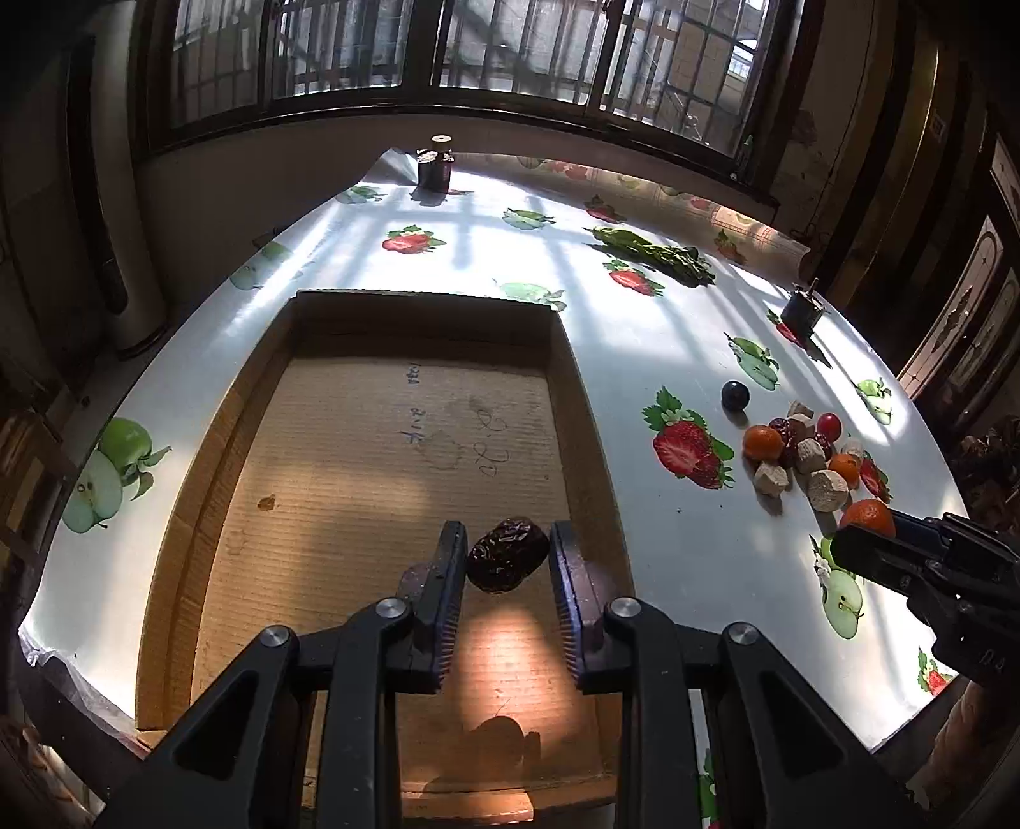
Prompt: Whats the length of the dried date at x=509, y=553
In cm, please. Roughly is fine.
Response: I'd say 3 centimetres.

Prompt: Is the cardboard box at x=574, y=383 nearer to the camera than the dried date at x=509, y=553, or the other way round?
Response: The dried date is nearer.

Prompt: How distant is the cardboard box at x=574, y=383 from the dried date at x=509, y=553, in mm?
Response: That's roughly 143 millimetres.

